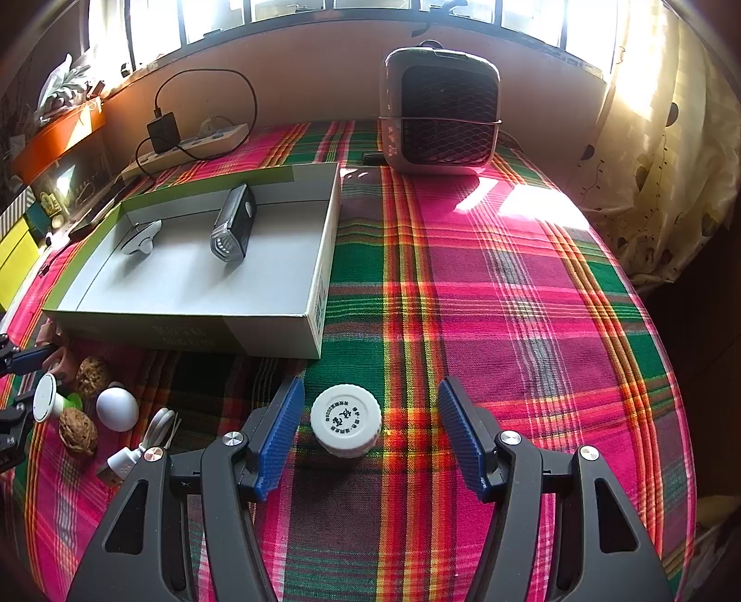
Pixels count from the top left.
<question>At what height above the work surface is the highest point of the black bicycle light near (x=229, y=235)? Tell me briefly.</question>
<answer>It reaches 0.030 m.</answer>
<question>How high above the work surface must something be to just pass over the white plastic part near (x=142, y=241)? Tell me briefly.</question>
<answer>Its top is 0.022 m up.</answer>
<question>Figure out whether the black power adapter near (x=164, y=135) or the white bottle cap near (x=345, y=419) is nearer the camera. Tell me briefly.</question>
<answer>Going with the white bottle cap.</answer>
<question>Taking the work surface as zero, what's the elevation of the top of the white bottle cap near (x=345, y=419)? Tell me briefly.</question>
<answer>It reaches 0.019 m.</answer>
